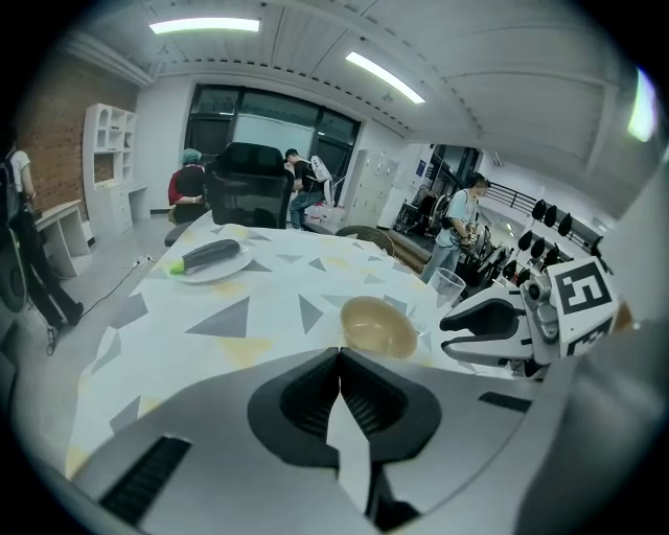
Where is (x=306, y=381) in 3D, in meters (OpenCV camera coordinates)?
(-0.015, 0.055, 0.067)

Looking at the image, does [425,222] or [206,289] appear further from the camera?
[425,222]

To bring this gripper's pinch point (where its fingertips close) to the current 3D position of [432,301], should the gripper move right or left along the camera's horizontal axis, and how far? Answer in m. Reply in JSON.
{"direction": "right", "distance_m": 0.150}

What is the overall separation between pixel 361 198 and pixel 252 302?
347.4 cm

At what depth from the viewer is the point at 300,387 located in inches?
2.46

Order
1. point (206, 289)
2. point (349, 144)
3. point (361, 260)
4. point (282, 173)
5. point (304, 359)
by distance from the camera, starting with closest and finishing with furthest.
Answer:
point (304, 359)
point (206, 289)
point (361, 260)
point (282, 173)
point (349, 144)

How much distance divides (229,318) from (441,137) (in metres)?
4.35

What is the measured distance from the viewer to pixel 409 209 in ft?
13.35

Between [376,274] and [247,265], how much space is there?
34.2cm

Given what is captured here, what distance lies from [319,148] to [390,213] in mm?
2287

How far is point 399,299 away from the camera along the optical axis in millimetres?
367

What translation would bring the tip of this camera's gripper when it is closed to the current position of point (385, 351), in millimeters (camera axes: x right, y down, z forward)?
(65, 72, 110)

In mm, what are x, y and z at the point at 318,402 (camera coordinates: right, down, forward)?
(-11, 75, 73)

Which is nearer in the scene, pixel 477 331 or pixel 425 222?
pixel 477 331

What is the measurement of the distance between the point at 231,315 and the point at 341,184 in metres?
4.01

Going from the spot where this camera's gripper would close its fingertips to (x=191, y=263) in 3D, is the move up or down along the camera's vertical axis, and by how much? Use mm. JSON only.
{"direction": "up", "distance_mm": 65}

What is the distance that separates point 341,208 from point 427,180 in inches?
127.26

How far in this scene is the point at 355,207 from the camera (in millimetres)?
3326

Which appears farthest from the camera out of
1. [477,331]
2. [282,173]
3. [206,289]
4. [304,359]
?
[282,173]

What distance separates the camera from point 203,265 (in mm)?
266

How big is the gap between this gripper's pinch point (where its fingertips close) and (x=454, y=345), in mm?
134

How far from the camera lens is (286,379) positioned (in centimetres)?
6.0

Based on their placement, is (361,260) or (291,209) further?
(291,209)

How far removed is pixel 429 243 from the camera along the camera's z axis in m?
3.75

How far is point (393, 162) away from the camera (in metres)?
3.00

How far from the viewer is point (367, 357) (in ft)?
0.29

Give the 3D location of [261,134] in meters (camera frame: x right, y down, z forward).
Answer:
(-1.491, -2.694, 2.382)
